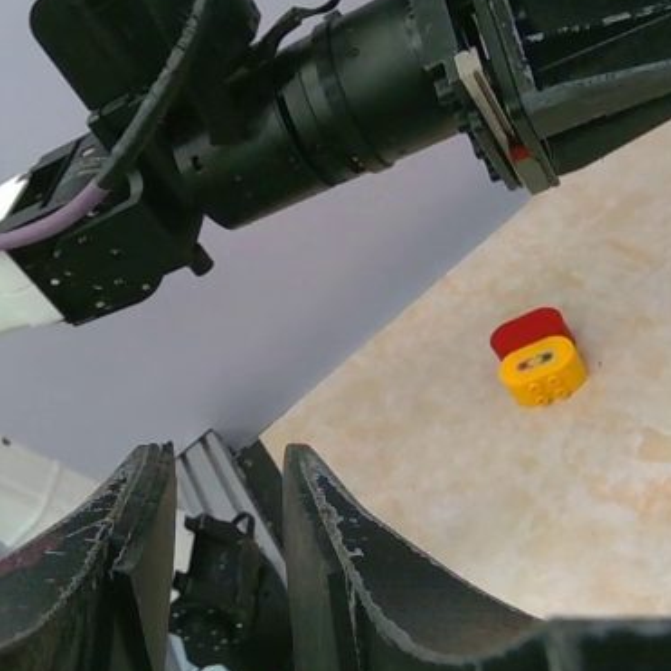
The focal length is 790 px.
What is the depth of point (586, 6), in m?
0.24
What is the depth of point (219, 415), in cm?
90.2
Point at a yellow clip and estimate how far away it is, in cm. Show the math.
Location: (545, 373)
Edge pixels: (507, 387), (581, 358)
Apparent size = √((581 - 507)² + (387 - 358)²) = 79 px
Physical size ≈ 6.1 cm
Depth = focal length × physical size / apparent size = 790 × 6.1 / 79 = 61.0 cm
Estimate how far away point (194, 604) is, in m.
0.54
